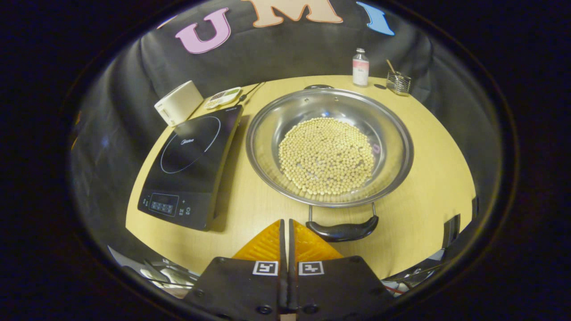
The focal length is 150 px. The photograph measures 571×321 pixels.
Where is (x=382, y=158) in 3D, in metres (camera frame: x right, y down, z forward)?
(0.174, -0.011, 0.219)

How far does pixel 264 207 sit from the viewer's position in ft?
0.754

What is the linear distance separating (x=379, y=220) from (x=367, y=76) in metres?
0.547

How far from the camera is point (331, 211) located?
0.206 metres

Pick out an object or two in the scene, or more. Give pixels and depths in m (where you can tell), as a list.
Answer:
- wire holder [398,82]
- white toaster [178,102]: 0.426 m
- pot [330,147]: 0.266 m
- small bottle [360,67]: 0.354 m

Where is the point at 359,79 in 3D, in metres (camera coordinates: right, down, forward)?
(0.279, -0.362, 0.402)

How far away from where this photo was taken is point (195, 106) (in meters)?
0.535

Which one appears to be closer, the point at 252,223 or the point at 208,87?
the point at 252,223

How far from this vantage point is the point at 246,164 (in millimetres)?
292

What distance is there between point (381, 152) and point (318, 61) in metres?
0.542

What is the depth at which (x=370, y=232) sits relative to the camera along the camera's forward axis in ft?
0.490

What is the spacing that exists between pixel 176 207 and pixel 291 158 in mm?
235

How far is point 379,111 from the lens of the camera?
9.06 inches

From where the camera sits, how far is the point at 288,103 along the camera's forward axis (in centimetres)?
29.1

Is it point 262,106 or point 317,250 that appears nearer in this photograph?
point 317,250

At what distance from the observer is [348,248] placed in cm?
16.1

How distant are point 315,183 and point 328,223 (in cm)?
7.8

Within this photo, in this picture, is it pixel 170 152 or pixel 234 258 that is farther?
pixel 170 152
